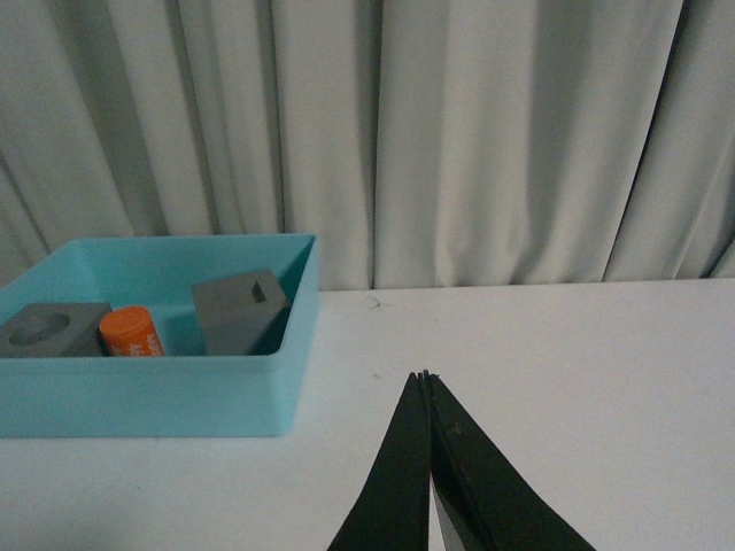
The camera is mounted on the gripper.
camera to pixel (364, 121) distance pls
Estimated at 52.4 cm.
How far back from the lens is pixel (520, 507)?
Approximately 6.2 cm.
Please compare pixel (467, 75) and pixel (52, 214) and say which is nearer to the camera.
Going with pixel (467, 75).
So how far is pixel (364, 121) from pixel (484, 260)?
I'd say 25.0 cm.
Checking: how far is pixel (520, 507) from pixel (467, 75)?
approx 50.3 cm
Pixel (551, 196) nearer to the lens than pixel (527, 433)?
no
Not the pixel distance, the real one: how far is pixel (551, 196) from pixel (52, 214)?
63.0 cm
